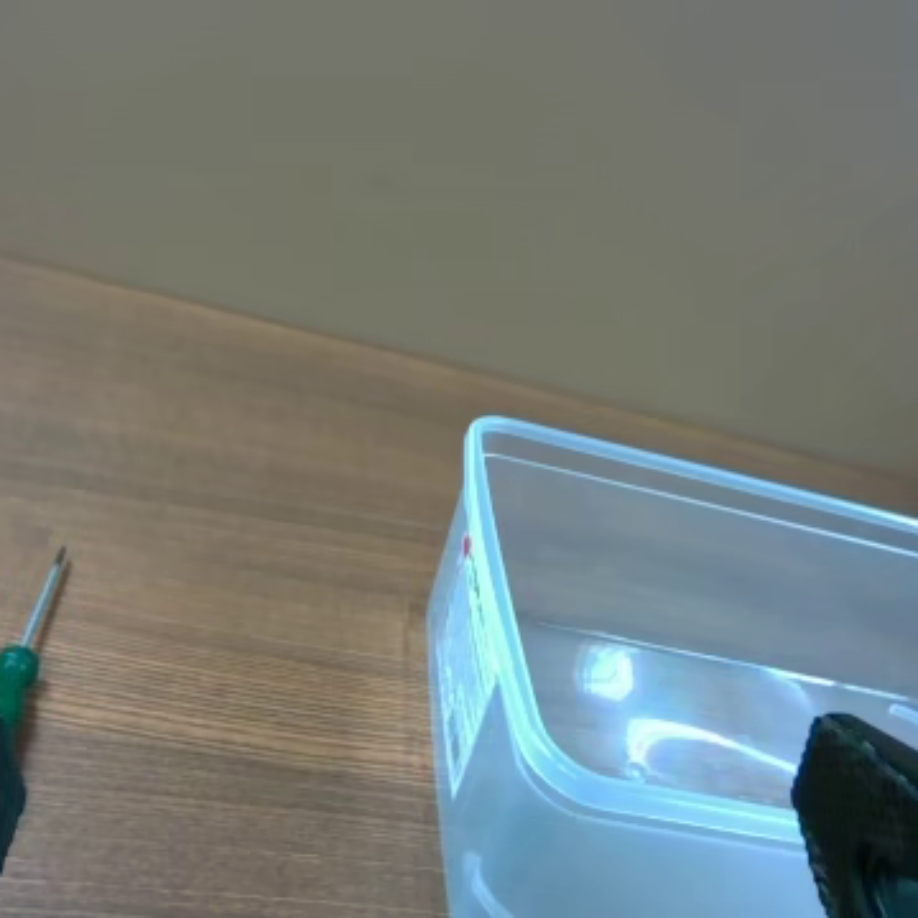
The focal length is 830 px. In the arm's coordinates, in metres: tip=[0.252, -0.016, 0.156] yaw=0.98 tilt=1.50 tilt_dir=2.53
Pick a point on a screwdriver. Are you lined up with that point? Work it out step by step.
Screwdriver: pixel (14, 671)
Where the gripper would land, going straight down: below the image
Error right in the image ≈ -0.094 m
Error up in the image ≈ 0.136 m
Image right, in the arm's axes = (cos(yaw), sin(yaw)) = (cos(0.98), sin(0.98)) = (0.557, 0.830)
Image up, in the arm's axes = (-sin(yaw), cos(yaw)) = (-0.830, 0.557)
Move = error right × image right + error up × image up = -0.094 × (0.557, 0.830) + 0.136 × (-0.830, 0.557) = (-0.165, -0.002) m
Target = tip + move = (0.252, -0.016) + (-0.165, -0.002) = (0.087, -0.018) m
Length of the move = √((-0.165)² + (-0.002)²) = 0.165 m
Lined up (within 0.02 m)? 0.165 ≥ 0.02, so no
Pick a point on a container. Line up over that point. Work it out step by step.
Container: pixel (682, 603)
Where the gripper would land, going straight down: below the image
Error right in the image ≈ 0.169 m
Error up in the image ≈ 0.233 m
Image right, in the arm's axes = (cos(yaw), sin(yaw)) = (cos(0.98), sin(0.98)) = (0.557, 0.830)
Image up, in the arm's axes = (-sin(yaw), cos(yaw)) = (-0.830, 0.557)
Move = error right × image right + error up × image up = 0.169 × (0.557, 0.830) + 0.233 × (-0.830, 0.557) = (-0.099, 0.270) m
Target = tip + move = (0.252, -0.016) + (-0.099, 0.270) = (0.153, 0.254) m
Length of the move = √((-0.099)² + 0.270²) = 0.288 m
Lined up before the move (within 0.02 m)? 0.288 ≥ 0.02, so no
